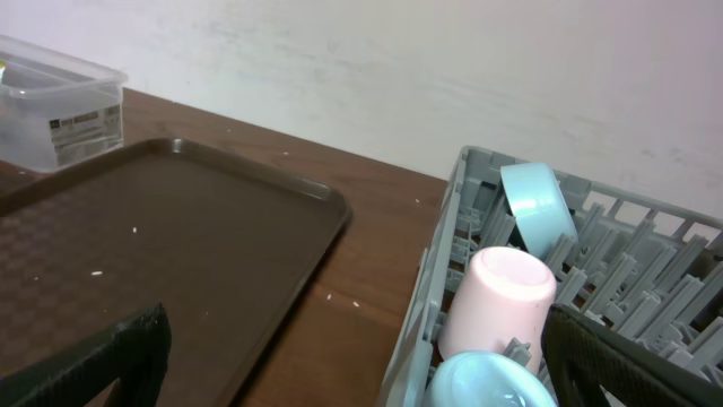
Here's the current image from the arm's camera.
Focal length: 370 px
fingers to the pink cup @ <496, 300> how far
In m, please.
0.167 metres.
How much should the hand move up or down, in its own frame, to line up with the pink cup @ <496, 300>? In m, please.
Down: 0.083 metres.
